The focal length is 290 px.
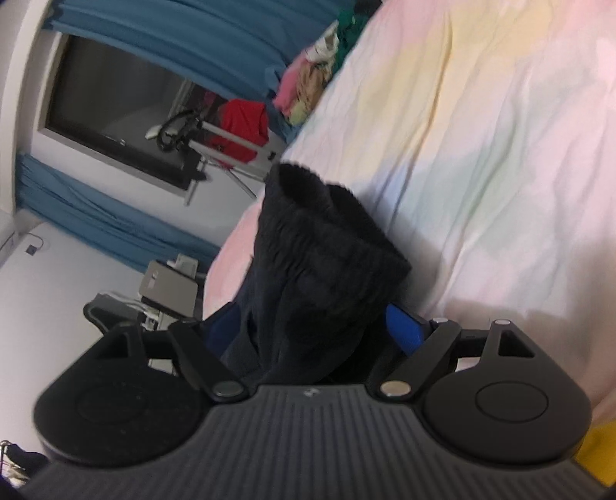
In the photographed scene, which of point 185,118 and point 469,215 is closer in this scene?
point 469,215

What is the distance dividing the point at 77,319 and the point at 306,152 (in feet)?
7.062

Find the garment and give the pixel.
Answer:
(323, 261)

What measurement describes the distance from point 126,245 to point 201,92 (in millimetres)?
1404

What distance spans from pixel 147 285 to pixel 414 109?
5.681 ft

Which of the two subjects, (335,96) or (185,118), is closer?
(335,96)

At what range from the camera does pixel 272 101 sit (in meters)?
1.457

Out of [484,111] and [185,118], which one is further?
[185,118]

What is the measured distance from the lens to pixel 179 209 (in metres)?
2.081

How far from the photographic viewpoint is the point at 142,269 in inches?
87.08

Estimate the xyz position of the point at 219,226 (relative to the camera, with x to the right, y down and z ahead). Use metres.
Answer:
(-0.742, -0.170, 2.189)

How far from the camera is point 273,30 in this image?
1242 millimetres

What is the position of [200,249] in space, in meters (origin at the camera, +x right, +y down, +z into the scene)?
(-0.923, 0.010, 2.214)

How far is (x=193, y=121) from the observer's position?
125.4cm

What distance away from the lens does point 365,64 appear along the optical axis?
0.429 metres

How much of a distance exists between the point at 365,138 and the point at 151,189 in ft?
6.939

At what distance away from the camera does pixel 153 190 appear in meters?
1.969

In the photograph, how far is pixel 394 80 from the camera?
1.102ft
